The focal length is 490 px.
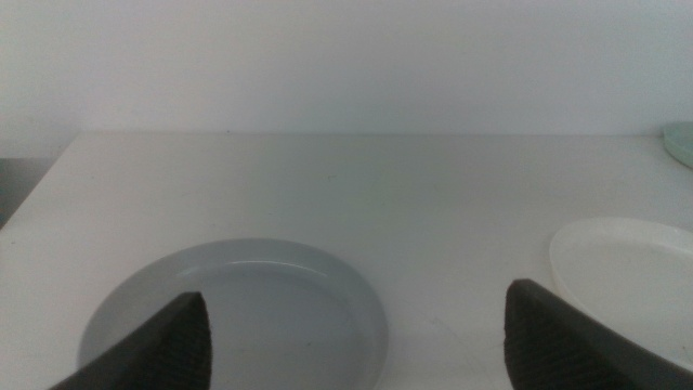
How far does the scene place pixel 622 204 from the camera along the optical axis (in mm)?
522

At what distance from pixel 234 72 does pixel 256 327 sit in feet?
1.179

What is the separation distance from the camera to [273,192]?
501mm

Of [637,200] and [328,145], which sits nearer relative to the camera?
[637,200]

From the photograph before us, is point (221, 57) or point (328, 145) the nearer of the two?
point (221, 57)

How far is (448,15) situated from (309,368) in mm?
444

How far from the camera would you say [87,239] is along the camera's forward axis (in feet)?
1.343

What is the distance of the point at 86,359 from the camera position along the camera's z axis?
28.7 cm

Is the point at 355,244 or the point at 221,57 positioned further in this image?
the point at 221,57

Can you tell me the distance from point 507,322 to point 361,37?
0.513m

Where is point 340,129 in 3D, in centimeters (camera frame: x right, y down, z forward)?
(-1.5, -8.8, 63.6)

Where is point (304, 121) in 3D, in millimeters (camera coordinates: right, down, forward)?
(-60, -97, 626)

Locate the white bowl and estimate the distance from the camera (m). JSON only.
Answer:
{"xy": [628, 276], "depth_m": 0.403}

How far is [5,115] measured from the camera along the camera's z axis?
23.32 inches

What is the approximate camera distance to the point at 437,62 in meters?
0.603

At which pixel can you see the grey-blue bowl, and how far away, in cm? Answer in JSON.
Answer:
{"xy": [244, 298], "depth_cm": 35.2}

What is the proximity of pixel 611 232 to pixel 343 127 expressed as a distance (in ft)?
1.086

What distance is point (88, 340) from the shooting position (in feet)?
0.973

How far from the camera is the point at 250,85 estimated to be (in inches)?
23.48
